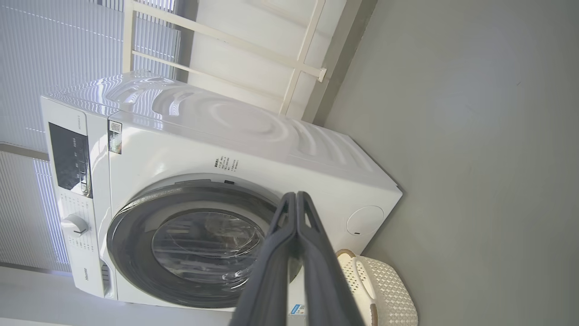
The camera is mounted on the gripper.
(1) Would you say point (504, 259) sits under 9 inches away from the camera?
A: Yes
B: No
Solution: B
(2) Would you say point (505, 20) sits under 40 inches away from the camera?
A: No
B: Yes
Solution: B
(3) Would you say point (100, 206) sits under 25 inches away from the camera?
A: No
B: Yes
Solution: B
